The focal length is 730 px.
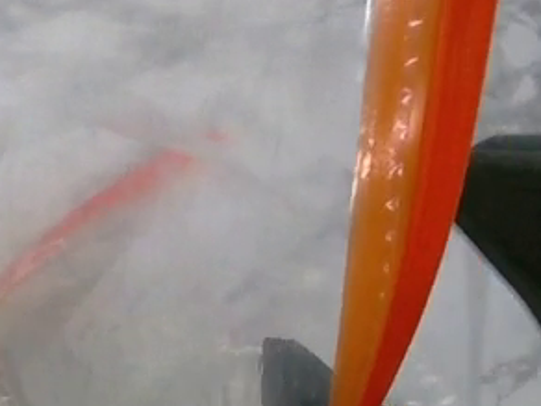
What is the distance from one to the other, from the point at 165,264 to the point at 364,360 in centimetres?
30.6

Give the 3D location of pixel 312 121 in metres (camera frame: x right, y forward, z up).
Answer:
(0.025, 0.486, 0.052)

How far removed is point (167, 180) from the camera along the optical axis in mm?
412

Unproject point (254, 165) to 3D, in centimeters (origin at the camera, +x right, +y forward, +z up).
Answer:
(-1.1, 44.8, 2.2)

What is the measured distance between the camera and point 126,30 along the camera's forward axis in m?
0.436

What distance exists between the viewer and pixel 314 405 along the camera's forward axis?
4.12 inches

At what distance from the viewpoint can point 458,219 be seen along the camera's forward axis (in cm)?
14.9

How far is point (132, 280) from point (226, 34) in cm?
18.2

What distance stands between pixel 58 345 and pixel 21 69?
0.154 meters

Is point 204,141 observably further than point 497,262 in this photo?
Yes

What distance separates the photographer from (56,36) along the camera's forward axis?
0.410 m

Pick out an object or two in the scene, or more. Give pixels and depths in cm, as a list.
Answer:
- bag (115, 91): 41.7 cm
- zipper (432, 165): 9.2 cm

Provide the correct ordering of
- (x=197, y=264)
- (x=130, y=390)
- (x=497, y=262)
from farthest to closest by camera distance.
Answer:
(x=197, y=264) > (x=130, y=390) > (x=497, y=262)

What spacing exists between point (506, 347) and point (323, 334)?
15.1 centimetres

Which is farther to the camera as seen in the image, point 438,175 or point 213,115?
point 213,115

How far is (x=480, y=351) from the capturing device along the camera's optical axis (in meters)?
0.495

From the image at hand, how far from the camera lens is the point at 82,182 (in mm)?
384

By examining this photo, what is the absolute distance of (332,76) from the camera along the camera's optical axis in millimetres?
510
